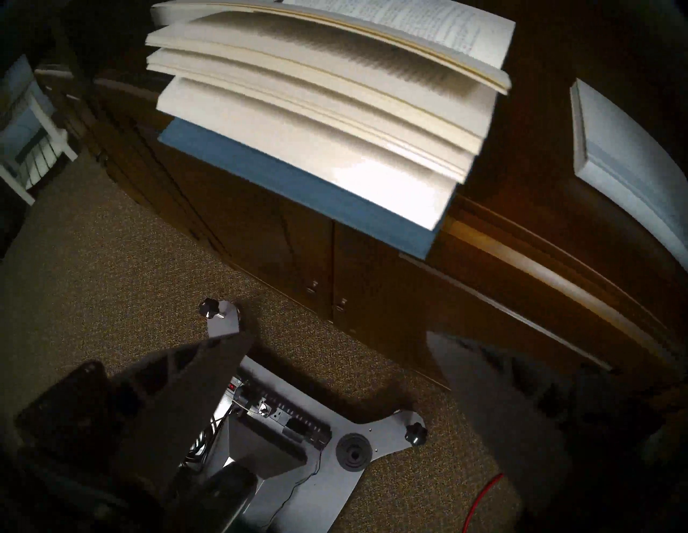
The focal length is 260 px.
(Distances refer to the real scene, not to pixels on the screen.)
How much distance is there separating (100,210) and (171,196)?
929 millimetres

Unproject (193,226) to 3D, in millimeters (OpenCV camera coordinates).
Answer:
(-398, -103, 689)

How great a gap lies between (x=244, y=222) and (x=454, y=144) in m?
0.374

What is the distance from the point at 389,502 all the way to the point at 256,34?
1047 mm

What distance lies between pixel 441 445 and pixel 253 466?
56.7 cm

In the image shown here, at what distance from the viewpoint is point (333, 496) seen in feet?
2.032

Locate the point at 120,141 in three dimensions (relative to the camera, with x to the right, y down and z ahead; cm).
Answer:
(-41.5, -23.4, 42.2)

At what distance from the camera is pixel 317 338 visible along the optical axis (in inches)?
34.76

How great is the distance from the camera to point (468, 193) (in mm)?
182

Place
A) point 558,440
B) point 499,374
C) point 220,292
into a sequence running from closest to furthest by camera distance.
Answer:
point 558,440 → point 499,374 → point 220,292

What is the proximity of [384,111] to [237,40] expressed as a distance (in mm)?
105

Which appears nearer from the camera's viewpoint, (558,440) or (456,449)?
(558,440)

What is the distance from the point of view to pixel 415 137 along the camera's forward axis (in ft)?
0.419

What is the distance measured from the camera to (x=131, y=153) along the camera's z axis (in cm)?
45.2

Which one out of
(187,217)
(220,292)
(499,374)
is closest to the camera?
(499,374)

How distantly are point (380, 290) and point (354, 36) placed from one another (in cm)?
28.0

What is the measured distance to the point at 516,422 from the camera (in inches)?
2.39

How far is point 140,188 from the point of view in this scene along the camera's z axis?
691mm

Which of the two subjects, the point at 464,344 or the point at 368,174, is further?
the point at 368,174

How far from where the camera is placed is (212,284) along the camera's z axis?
94.5cm

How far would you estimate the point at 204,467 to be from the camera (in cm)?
58.4

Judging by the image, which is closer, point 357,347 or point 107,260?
point 357,347

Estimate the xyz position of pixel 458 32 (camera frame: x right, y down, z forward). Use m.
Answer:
(0.106, -0.207, 0.194)
